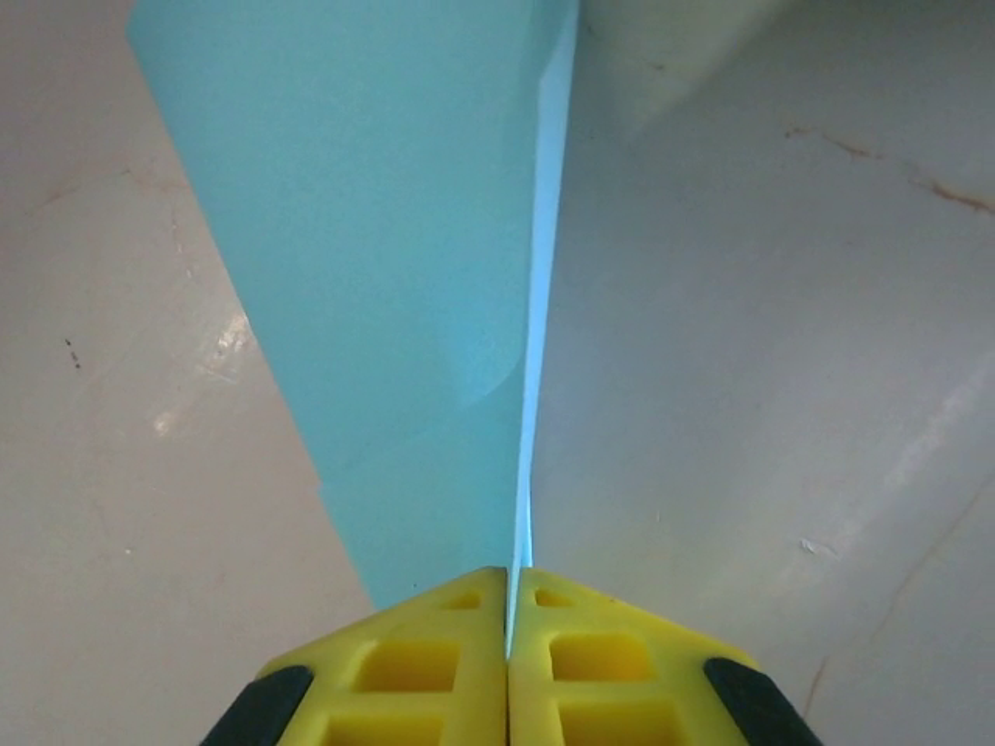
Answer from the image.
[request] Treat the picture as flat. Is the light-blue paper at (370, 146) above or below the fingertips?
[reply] Above
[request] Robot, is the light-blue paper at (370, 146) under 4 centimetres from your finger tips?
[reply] No
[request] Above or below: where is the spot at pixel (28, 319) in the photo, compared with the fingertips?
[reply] Above
